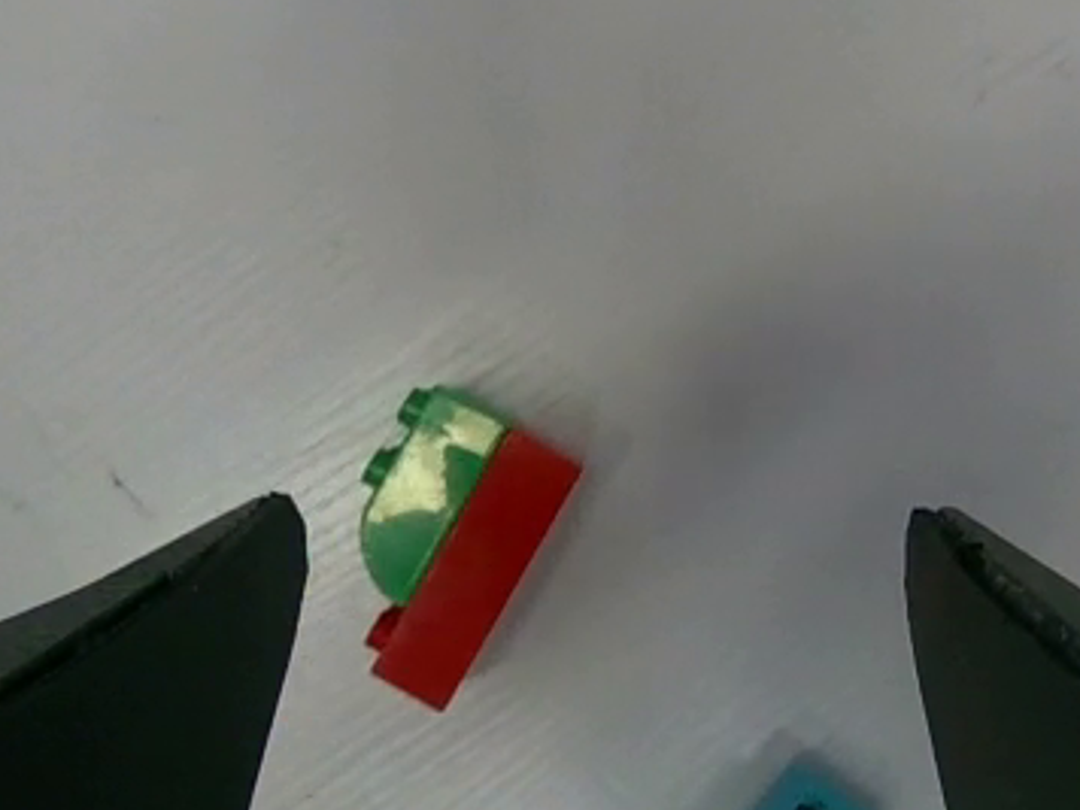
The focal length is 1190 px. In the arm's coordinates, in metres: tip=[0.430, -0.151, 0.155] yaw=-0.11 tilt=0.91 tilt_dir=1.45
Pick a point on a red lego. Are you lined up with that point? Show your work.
Red lego: at (426, 641)
Spot straight below the gripper: (623, 473)
Error right in the picture: about -0.043 m
Error up in the picture: about -0.037 m
Picture right, in the arm's axes = (cos(yaw), sin(yaw)) = (cos(-0.11), sin(-0.11)) = (0.994, -0.110)
Picture up, in the arm's axes = (-sin(yaw), cos(yaw)) = (0.110, 0.994)
Move = error right * picture right + error up * picture up = -0.043 * (0.994, -0.110) + (-0.037) * (0.110, 0.994) = (-0.047, -0.032) m
Target = tip + move = (0.430, -0.151) + (-0.047, -0.032) = (0.383, -0.183) m
Distance to move = sqrt((-0.047)^2 + (-0.032)^2) = 0.057 m
Lined up (within 0.02 m)? 0.057 >= 0.02, so no
